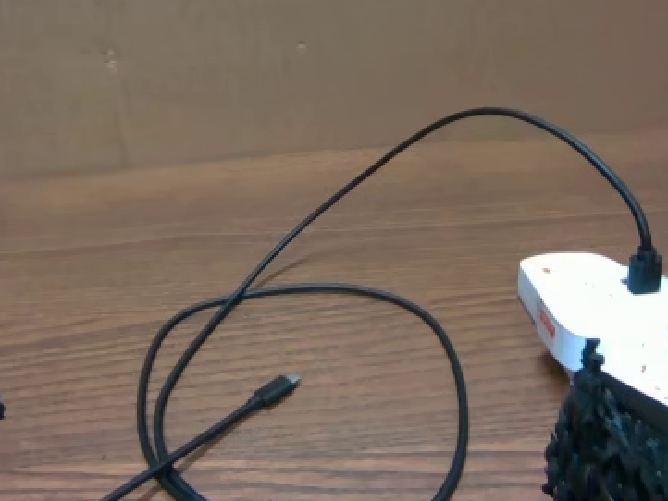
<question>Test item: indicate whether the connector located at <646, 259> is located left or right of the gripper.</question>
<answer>right</answer>
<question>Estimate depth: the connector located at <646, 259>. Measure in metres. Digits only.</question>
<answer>0.289</answer>
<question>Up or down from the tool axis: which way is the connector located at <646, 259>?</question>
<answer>down</answer>
